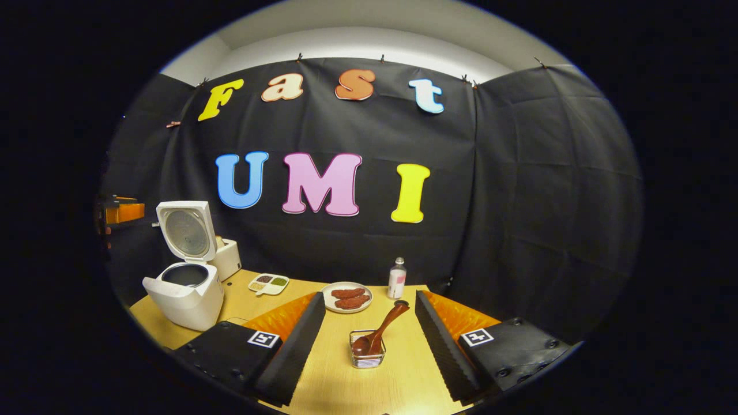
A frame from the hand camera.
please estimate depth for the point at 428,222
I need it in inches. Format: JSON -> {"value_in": 33.1}
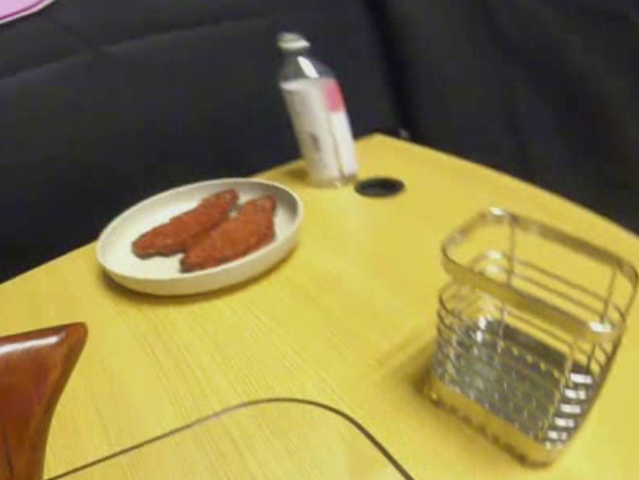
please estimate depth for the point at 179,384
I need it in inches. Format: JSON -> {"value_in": 12.4}
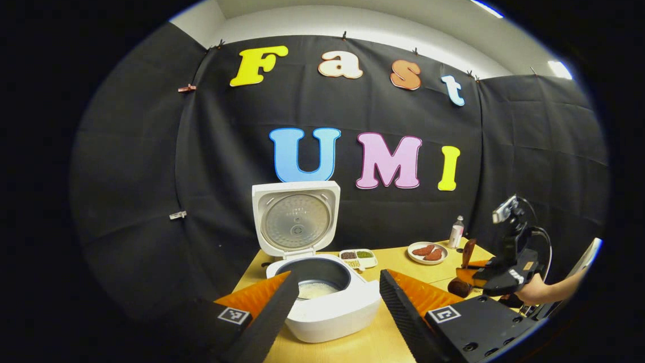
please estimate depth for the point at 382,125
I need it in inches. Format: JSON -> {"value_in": 33.0}
